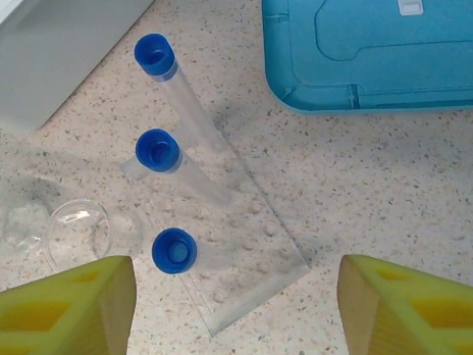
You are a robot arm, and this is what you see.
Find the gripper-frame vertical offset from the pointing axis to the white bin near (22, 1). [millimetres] 40 mm up.
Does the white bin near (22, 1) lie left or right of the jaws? Left.
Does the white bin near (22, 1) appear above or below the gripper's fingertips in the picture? Above.
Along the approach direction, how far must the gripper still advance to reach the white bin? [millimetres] 141 mm.
